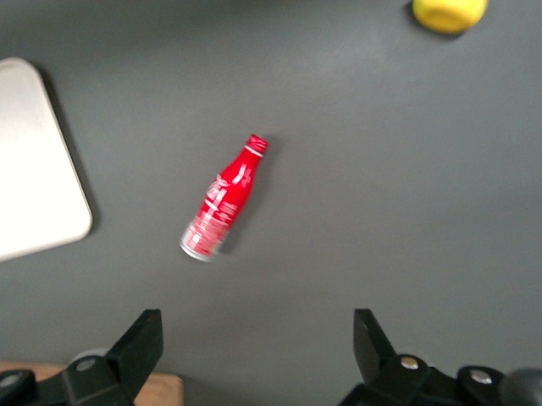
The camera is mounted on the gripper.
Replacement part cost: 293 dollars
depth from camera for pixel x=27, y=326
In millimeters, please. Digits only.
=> 515
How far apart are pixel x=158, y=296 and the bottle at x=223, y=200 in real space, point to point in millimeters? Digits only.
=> 201
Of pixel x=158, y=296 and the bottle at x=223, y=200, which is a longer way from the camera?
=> pixel x=158, y=296
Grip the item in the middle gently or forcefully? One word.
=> Gently
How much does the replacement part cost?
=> The replacement part costs 293 dollars.
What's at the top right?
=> It's a rounded yellow object, partly cut off by the edge of the photo.
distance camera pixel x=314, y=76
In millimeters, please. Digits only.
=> 441
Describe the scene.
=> A red bottle with a white base lies on a plain grey surface. A pale, rounded-corner object is at the left edge, a yellow object is partly visible at the top right, and something wooden-looking is at the bottom left. Two black gripper fingers reach in from the bottom.
